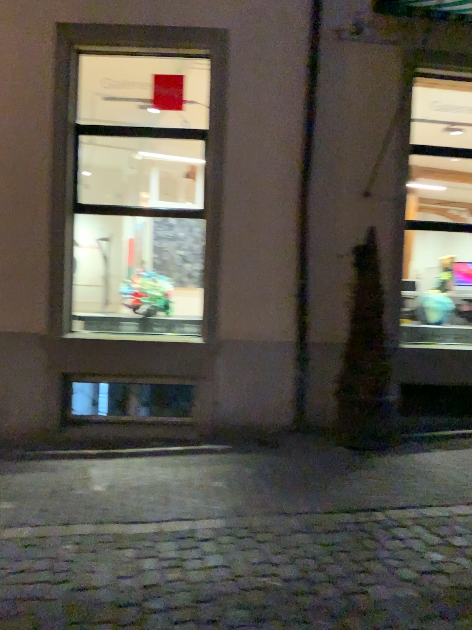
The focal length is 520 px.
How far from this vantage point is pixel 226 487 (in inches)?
166

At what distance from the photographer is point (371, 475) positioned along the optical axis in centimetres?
440

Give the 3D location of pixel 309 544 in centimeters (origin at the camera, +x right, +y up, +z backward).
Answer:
(46, -146, -323)

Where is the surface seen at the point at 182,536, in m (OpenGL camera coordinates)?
(-0.34, -1.47, -3.36)

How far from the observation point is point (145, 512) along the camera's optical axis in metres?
3.76

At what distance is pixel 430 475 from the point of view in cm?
434

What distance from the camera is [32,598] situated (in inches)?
104

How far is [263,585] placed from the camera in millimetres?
2729

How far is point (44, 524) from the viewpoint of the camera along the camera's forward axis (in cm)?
358

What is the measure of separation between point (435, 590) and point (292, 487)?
1.63 m

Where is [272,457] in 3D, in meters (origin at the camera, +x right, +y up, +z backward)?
(0.35, -1.39, -4.87)

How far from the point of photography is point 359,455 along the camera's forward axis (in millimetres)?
4879

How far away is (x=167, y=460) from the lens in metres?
4.88

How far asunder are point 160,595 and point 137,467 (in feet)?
6.98
